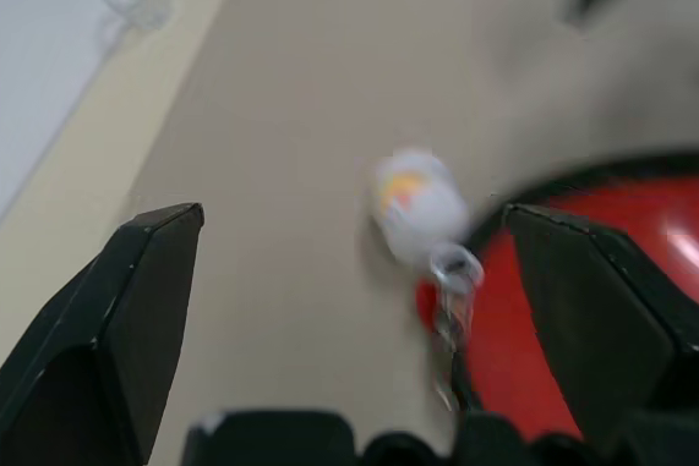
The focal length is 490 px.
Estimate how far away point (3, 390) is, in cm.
5.6
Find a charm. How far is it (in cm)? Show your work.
Position in the image: (416, 206)
Opposite edges: (378, 226), (457, 187)
Apparent size = √((457 − 378)² + (226 − 187)²) = 88 px
Real size ≈ 4.6 cm
Depth = focal length × real size ÷ apparent size = 490 × 4.6 ÷ 88 = 25.6 cm
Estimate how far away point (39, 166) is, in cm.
59.9
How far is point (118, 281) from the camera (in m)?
0.066
